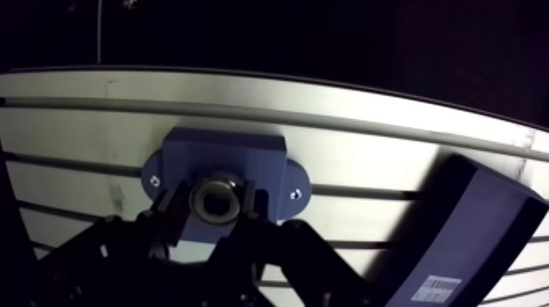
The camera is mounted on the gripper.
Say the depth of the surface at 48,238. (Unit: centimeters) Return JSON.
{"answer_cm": 24.3}
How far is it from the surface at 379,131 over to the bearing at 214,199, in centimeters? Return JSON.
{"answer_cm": 12.2}
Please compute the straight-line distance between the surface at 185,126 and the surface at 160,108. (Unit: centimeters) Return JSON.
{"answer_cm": 2.2}
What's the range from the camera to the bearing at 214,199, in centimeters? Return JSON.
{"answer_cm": 17.7}
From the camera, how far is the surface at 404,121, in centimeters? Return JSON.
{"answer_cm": 20.2}
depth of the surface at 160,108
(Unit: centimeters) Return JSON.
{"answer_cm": 20.1}
